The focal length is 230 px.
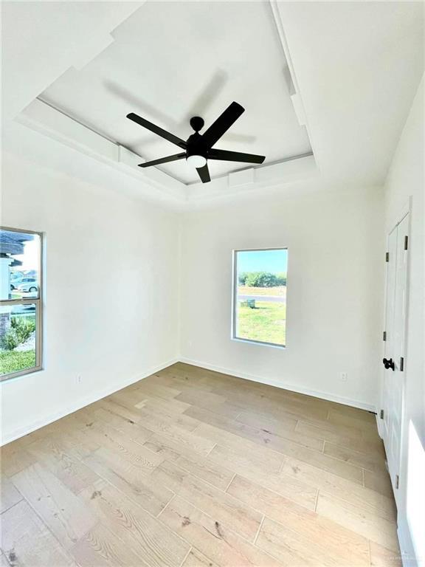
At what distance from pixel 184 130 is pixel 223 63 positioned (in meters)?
0.77

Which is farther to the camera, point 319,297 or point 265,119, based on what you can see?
point 319,297

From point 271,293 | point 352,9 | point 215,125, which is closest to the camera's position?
point 352,9

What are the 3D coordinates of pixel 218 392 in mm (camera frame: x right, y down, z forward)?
(79, 1553, 3258)

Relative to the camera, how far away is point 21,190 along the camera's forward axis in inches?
91.3

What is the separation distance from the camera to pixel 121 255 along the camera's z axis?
131 inches

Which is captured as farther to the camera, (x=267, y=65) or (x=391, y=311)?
(x=391, y=311)

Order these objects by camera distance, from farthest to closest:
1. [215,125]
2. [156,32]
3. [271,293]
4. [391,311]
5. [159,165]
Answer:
1. [271,293]
2. [159,165]
3. [391,311]
4. [215,125]
5. [156,32]

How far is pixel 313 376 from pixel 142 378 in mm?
2580

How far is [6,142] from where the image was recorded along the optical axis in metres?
2.04

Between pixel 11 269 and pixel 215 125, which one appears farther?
pixel 11 269

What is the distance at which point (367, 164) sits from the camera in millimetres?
2297

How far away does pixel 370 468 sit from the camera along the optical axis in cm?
194

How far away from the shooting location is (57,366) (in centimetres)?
262

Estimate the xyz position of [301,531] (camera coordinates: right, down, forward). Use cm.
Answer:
(57, 158, 146)

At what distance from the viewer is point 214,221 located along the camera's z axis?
3979 millimetres

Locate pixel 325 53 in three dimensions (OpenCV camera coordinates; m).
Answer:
(0.59, -1.20, 1.19)

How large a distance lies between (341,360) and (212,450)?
1.98m

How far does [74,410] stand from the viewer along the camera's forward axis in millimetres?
2750

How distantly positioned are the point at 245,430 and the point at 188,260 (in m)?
2.85

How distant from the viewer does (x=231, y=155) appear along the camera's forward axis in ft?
6.57

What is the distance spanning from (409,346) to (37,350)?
10.9 ft

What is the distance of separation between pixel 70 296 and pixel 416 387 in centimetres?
321
